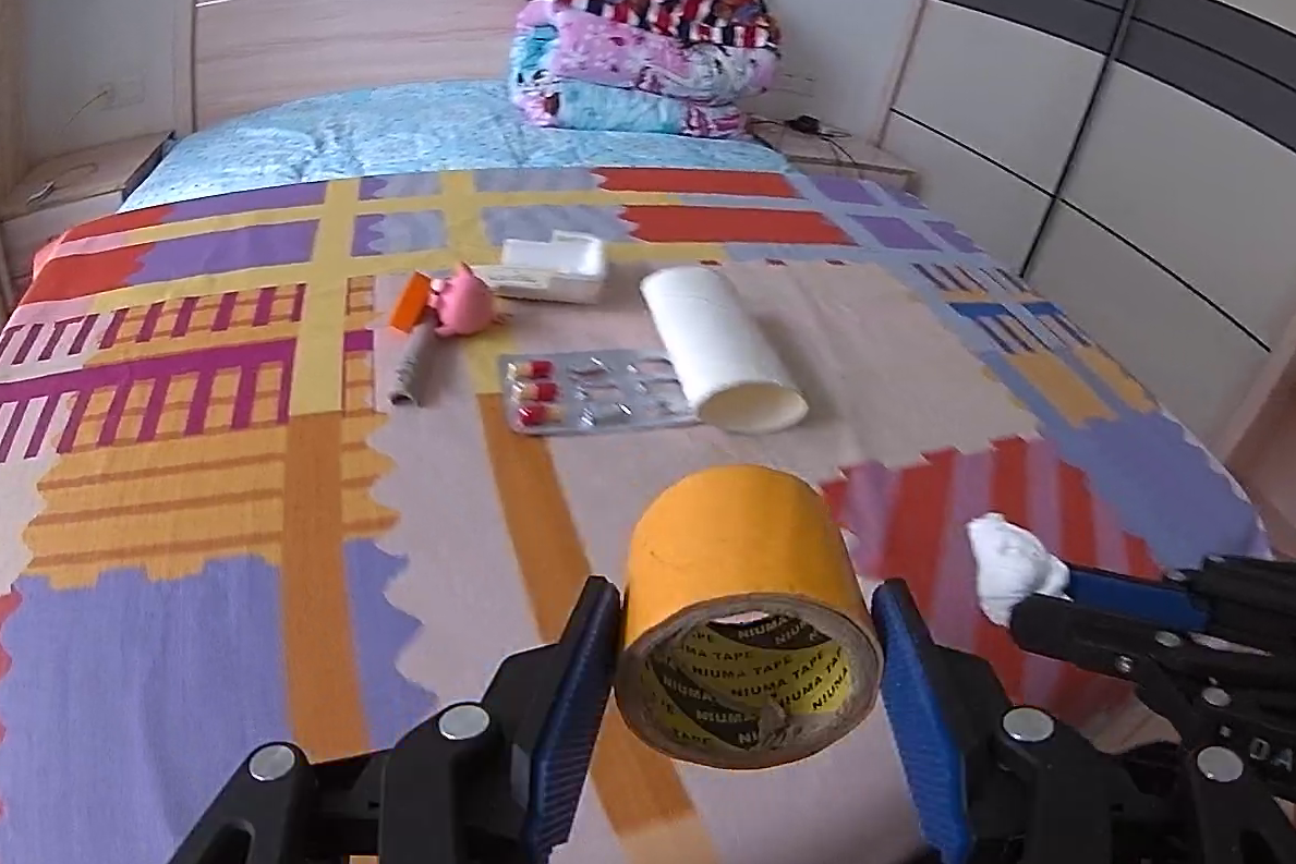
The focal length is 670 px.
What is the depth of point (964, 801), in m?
0.067
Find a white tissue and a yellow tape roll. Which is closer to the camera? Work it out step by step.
White tissue: pixel (1014, 568), depth ≈ 18.5 cm
Yellow tape roll: pixel (754, 656), depth ≈ 12.8 cm
Depths: 12.8 < 18.5
Closer: yellow tape roll
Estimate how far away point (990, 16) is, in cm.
183.9
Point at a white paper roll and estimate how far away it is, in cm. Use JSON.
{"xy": [736, 380], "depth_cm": 28.9}
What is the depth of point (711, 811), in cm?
17.5
